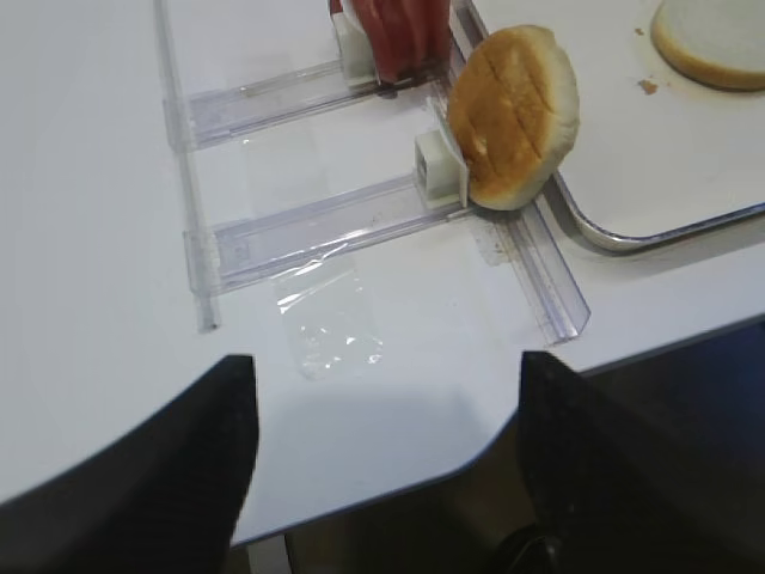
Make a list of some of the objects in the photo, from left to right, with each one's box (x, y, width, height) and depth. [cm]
white plastic block: [332, 12, 45, 75], 35.5 cm
red object: [351, 0, 100, 84], 32.4 cm
white plastic block: [415, 130, 45, 77], 29.2 cm
metal tray: [466, 0, 299, 252], 32.5 cm

